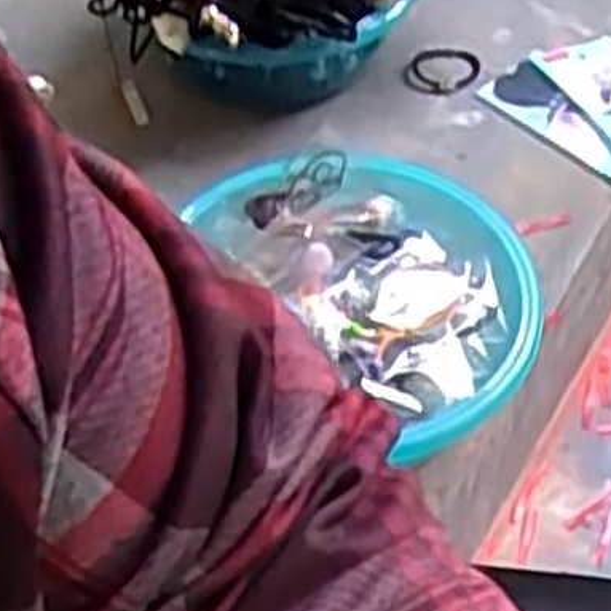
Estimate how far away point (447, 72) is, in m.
0.922
